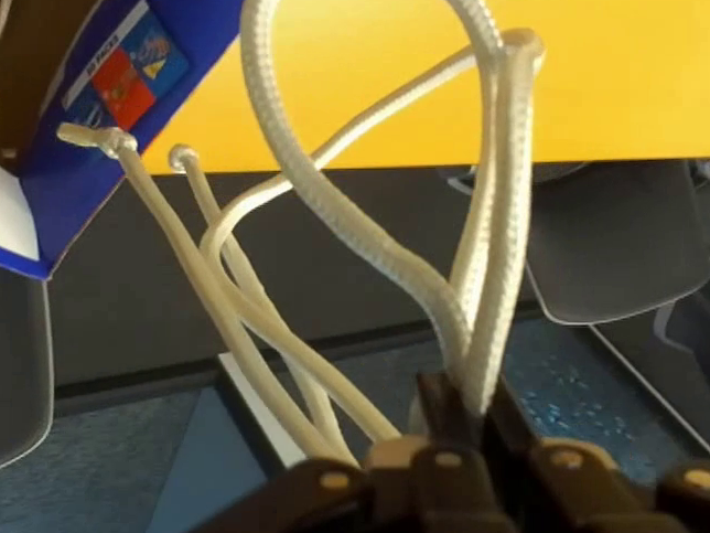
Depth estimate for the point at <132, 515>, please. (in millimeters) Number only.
2873
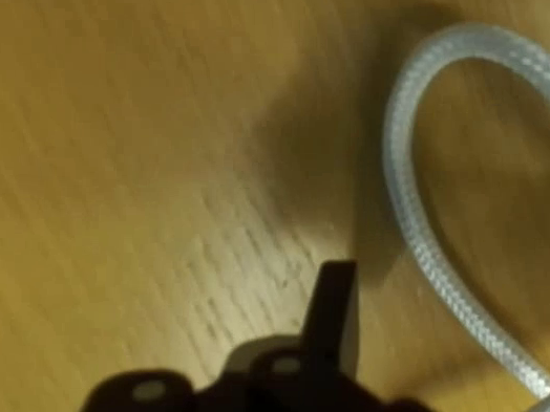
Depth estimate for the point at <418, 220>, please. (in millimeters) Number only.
171
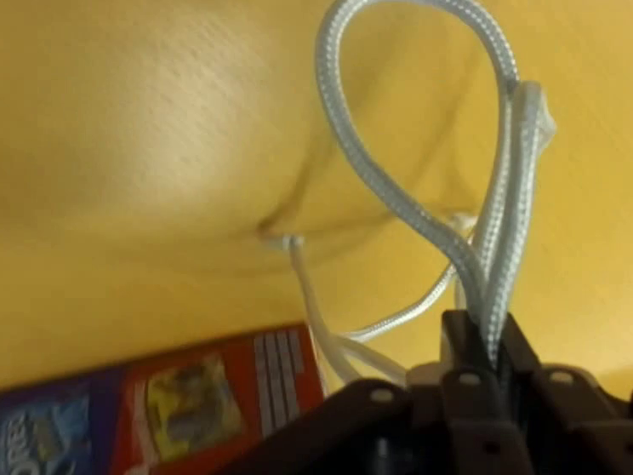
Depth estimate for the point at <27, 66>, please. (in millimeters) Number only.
313
